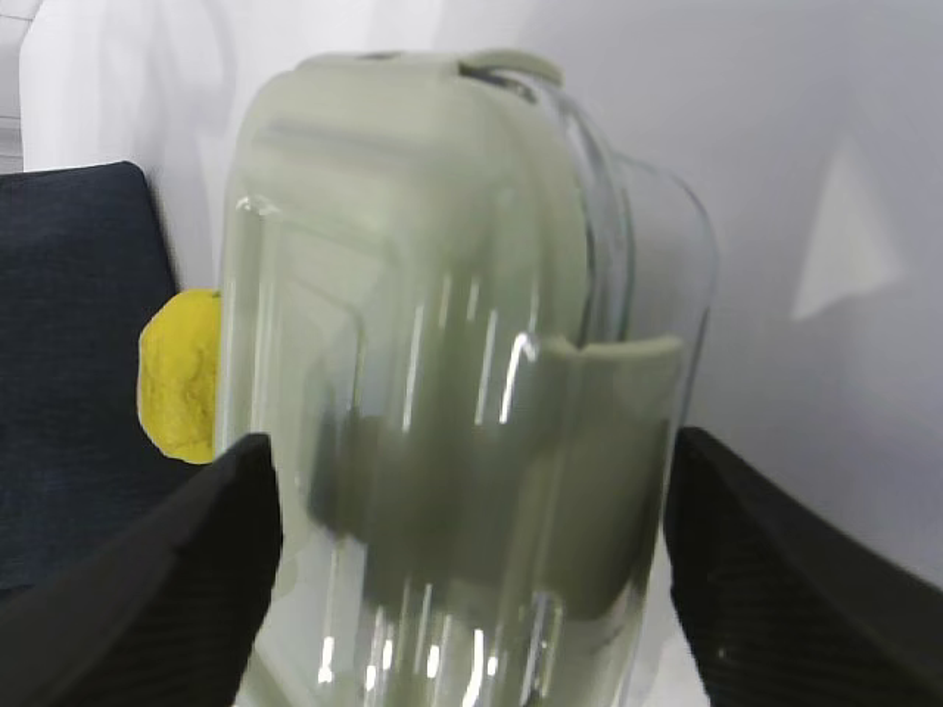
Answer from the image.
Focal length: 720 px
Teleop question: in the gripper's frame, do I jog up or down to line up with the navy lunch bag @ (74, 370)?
down
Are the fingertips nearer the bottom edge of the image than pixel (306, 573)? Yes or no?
no
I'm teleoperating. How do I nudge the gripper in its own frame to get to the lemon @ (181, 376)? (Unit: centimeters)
10.1 centimeters to the left, 5.2 centimeters down, 13.6 centimeters forward
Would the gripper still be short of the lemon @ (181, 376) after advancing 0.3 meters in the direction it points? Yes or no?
no
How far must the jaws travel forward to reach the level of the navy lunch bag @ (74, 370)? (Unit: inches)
about 7.1 inches
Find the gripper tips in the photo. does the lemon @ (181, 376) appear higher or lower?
higher
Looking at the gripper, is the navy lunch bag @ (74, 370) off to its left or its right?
left
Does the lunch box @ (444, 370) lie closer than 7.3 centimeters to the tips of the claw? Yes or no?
yes
